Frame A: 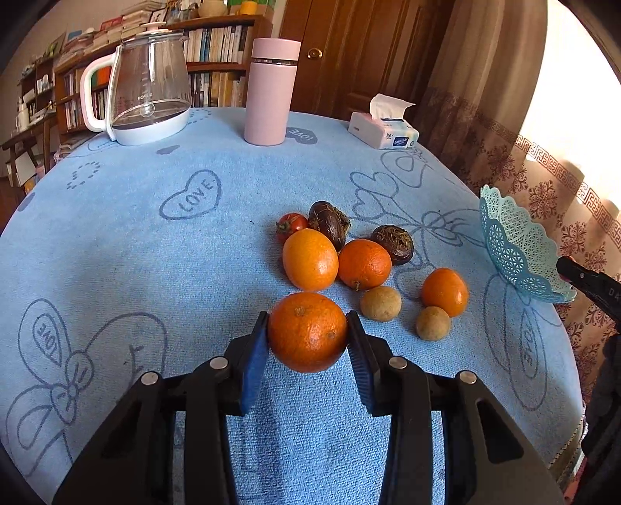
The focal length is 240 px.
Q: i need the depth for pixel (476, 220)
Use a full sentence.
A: From the viewpoint of this photo, pixel (476, 220) is 302 mm away.
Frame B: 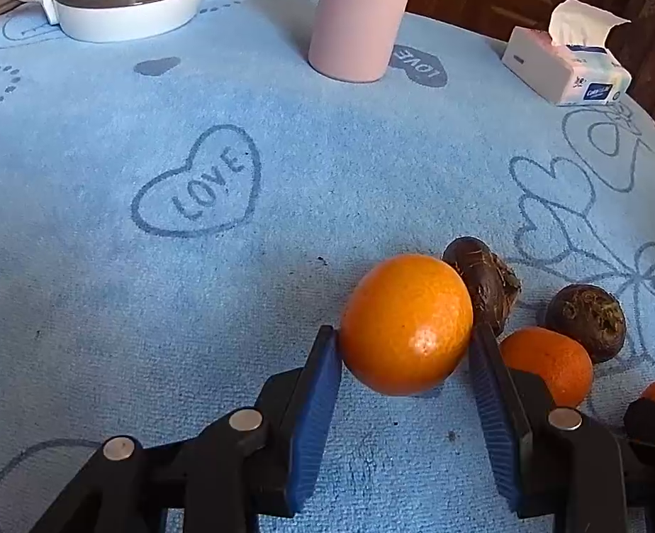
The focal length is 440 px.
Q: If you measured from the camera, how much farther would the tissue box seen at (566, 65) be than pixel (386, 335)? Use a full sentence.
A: Behind pixel (386, 335), at a greater camera distance, sits the tissue box seen at (566, 65), by 219 mm.
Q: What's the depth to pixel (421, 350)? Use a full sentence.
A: The distance from the camera to pixel (421, 350) comes out to 105 mm.
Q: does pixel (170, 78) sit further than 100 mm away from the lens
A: yes
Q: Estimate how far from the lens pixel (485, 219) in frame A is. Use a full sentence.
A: From the lens, pixel (485, 219) in frame A is about 229 mm away.
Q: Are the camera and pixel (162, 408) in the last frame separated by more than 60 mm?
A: yes
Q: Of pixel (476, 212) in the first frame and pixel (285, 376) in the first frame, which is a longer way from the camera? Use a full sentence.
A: Between pixel (476, 212) in the first frame and pixel (285, 376) in the first frame, the greater distance from the camera belongs to pixel (476, 212) in the first frame.
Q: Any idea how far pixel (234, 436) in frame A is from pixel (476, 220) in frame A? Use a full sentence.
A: Measured point to point, pixel (234, 436) in frame A and pixel (476, 220) in frame A are 395 mm apart.
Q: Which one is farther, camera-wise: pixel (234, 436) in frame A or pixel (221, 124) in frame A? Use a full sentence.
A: Of pixel (234, 436) in frame A and pixel (221, 124) in frame A, the one sitting further away is pixel (221, 124) in frame A.
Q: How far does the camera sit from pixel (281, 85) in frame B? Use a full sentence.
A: In camera coordinates, pixel (281, 85) in frame B has a depth of 272 mm.
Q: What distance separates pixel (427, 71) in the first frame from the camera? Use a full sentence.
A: The camera is separated from pixel (427, 71) in the first frame by 847 mm.
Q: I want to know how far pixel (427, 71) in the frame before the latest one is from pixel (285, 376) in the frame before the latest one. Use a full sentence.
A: The actual distance between pixel (427, 71) in the frame before the latest one and pixel (285, 376) in the frame before the latest one is close to 1412 mm.
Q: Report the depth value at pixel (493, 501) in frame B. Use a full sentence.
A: The distance between the lens and pixel (493, 501) in frame B is 127 mm.
